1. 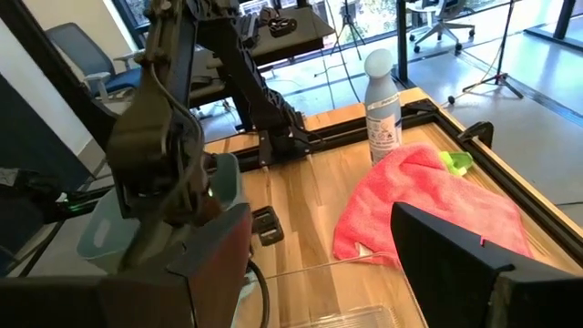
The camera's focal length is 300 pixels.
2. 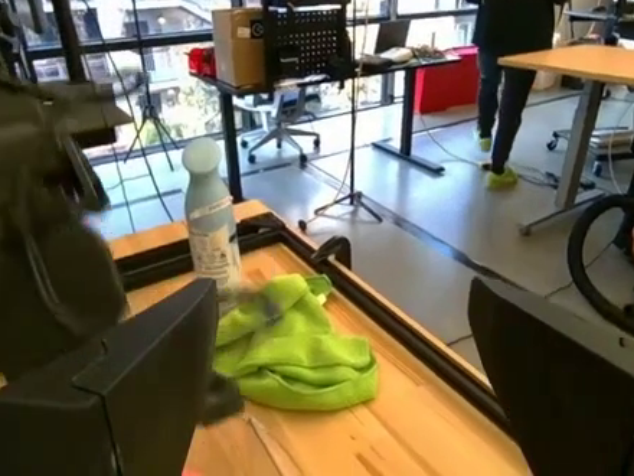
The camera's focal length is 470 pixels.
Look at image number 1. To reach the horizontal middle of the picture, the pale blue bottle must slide left.
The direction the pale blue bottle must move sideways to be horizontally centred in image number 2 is right.
